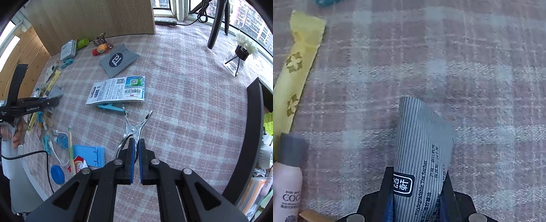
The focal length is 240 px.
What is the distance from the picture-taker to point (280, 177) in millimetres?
107

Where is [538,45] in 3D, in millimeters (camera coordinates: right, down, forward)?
(91, -47, 144)

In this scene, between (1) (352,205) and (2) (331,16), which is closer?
(1) (352,205)

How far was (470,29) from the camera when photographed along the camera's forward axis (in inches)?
5.66

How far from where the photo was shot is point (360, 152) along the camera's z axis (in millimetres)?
128

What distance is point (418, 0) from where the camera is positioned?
147mm

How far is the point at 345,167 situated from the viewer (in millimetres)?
126

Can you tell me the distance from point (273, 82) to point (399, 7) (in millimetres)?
97

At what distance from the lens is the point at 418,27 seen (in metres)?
0.143

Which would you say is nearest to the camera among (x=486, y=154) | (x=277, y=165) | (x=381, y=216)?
(x=381, y=216)

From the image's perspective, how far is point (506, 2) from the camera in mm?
149

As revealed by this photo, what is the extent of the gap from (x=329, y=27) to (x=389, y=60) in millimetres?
48

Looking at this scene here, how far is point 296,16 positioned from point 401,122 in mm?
96

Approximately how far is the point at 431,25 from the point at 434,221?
0.377ft

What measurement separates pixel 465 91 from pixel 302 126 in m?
0.099

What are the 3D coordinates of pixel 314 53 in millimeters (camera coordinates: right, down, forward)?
(-60, -36, 136)

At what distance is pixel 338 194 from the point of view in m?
0.123

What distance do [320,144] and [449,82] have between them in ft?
0.277

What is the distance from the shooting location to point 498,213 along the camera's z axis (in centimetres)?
12.4

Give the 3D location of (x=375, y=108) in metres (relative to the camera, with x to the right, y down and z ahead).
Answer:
(-0.020, -0.002, 0.133)

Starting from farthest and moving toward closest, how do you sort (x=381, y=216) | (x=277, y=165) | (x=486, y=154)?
(x=486, y=154) → (x=277, y=165) → (x=381, y=216)

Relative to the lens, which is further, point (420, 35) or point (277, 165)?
point (420, 35)

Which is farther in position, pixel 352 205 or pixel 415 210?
pixel 352 205
